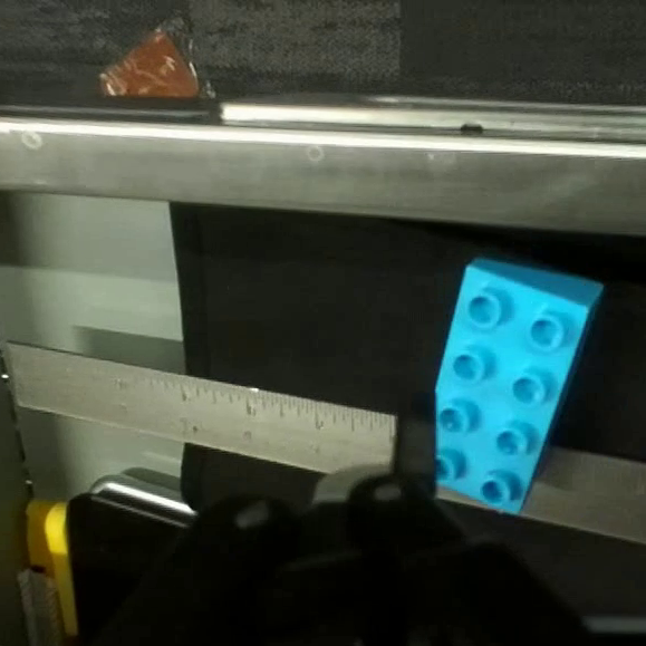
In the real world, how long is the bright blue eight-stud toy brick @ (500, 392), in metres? about 0.068 m
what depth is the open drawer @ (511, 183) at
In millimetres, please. about 179 mm
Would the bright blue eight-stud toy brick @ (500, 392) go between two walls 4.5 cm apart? yes
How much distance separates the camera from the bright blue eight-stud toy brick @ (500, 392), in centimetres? about 22.4 cm
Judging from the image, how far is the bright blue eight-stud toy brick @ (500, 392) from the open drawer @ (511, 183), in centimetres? about 6.4 cm
